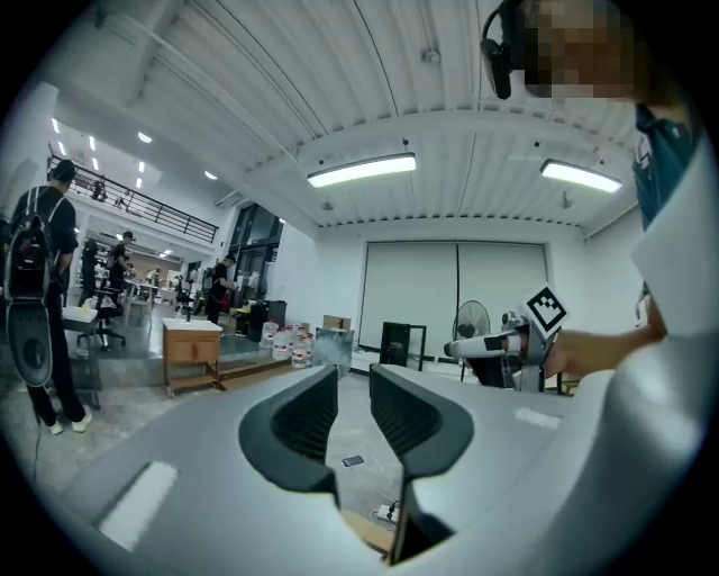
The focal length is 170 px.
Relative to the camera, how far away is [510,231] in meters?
2.341

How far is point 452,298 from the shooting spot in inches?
111.10

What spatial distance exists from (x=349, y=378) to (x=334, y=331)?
901 mm

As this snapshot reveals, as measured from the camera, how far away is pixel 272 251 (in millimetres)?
4966

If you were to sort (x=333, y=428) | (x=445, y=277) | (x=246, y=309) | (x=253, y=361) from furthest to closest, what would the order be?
(x=246, y=309)
(x=445, y=277)
(x=253, y=361)
(x=333, y=428)

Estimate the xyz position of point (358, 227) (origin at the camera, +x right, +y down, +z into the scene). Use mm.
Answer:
(44, -1241, 3437)

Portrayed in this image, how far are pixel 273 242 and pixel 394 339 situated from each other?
443.2 centimetres

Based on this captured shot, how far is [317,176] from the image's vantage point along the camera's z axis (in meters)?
1.667

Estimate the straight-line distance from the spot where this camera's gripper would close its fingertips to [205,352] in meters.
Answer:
2.217

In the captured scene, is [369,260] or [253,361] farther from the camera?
[369,260]

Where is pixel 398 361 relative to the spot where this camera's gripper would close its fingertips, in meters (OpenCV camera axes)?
(0.629, 1.098, 2.330)

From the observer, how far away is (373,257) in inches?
138.40

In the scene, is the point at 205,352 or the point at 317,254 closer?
the point at 205,352

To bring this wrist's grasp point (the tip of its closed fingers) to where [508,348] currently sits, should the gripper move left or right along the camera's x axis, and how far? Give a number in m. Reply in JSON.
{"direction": "right", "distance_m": 0.198}

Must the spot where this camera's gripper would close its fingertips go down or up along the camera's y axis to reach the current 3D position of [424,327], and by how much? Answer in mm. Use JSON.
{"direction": "down", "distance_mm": 573}

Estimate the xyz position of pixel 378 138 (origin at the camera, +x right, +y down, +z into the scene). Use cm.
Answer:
(21.8, -152.2, 140.8)

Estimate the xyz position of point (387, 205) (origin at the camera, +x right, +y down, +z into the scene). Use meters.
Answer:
(0.516, -1.395, 2.704)

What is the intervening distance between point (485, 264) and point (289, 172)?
360.5cm

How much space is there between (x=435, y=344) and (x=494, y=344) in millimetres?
3047

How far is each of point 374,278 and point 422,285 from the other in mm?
963

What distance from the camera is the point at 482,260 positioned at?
2.703 meters

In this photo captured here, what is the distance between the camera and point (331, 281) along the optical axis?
11.677 feet

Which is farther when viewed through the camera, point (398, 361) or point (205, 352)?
point (398, 361)

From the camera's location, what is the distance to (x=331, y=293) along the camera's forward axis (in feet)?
11.525

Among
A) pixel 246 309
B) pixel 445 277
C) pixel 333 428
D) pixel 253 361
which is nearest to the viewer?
pixel 333 428

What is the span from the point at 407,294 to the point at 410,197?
1.711 m

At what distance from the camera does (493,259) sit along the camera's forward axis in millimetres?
2626
